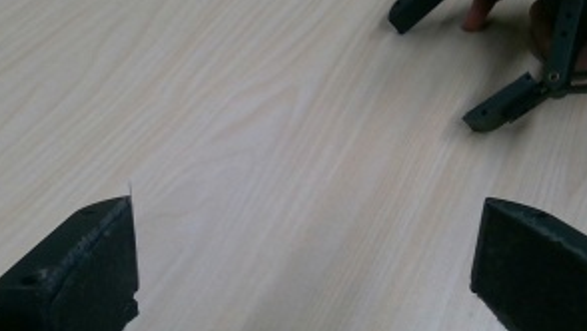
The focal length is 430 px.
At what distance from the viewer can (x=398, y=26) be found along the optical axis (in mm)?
309

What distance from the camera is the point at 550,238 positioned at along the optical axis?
0.078m

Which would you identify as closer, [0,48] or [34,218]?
[34,218]

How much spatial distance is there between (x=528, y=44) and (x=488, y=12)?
3.6 centimetres

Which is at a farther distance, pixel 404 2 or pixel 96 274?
pixel 404 2

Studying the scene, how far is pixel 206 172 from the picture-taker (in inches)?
9.44

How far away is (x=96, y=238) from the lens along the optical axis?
7.6cm

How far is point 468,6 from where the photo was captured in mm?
342

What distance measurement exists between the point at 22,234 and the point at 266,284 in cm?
12.6

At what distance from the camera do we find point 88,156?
0.240 m

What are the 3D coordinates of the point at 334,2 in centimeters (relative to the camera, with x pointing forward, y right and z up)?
(33.6, 3.0, 12.2)

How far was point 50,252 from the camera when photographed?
0.069 meters

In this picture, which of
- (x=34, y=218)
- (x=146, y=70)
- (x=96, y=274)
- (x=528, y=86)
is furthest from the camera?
(x=146, y=70)

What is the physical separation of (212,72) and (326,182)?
0.108 meters

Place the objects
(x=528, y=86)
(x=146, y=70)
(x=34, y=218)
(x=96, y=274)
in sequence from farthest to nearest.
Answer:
(x=146, y=70) > (x=528, y=86) > (x=34, y=218) > (x=96, y=274)

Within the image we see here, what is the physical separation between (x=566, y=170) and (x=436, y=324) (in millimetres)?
129

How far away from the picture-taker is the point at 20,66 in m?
0.275

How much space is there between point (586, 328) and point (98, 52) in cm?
29.9

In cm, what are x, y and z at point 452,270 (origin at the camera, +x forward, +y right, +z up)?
(21.9, 7.9, -5.3)

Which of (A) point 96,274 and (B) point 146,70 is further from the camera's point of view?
(B) point 146,70

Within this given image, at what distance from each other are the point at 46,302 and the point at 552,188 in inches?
10.41

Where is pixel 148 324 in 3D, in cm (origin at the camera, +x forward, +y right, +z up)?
(19.0, -6.6, -7.3)

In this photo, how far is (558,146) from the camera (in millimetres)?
270
